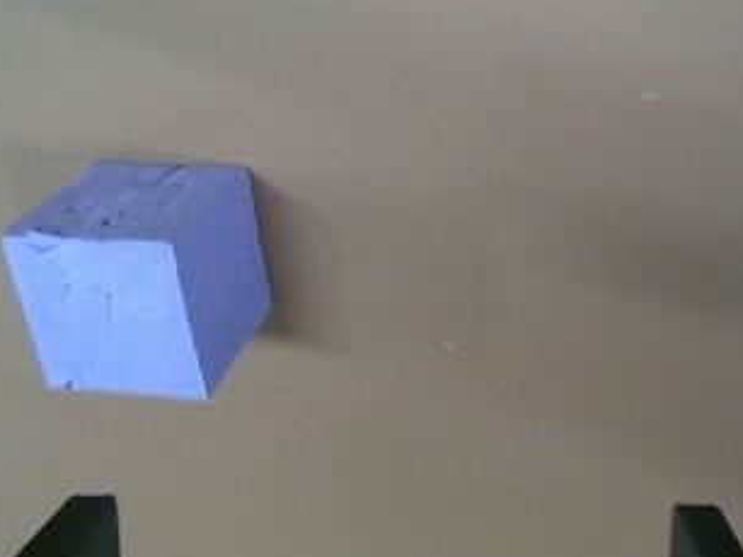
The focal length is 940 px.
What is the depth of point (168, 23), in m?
0.32
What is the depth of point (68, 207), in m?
0.32
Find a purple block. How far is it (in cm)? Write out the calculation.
Pixel: (139, 270)
Edge pixels: (13, 280), (267, 280)
Apparent span = 267 - 13 = 254 px
True span ~ 8.5 cm
Distance from the camera = focal length * true span / apparent span = 940 * 8.5 / 254 = 31.5 cm
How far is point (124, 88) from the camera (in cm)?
33.5
